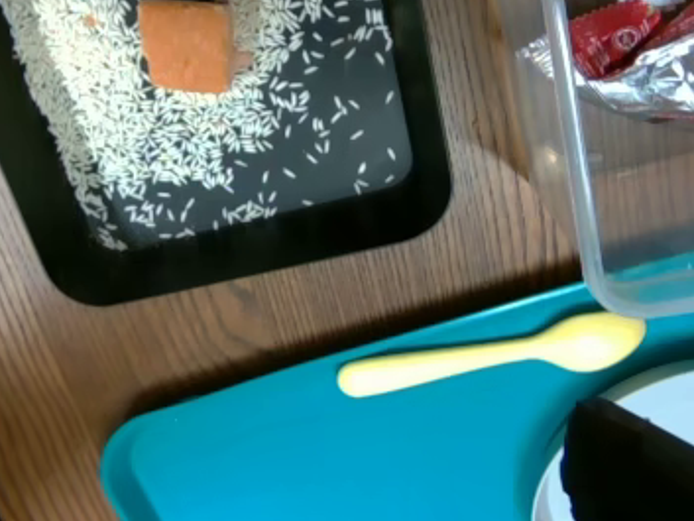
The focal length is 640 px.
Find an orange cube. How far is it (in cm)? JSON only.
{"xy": [185, 26], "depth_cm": 26.4}
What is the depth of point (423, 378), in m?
0.341
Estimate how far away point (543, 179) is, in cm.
30.8
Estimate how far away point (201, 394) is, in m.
0.364
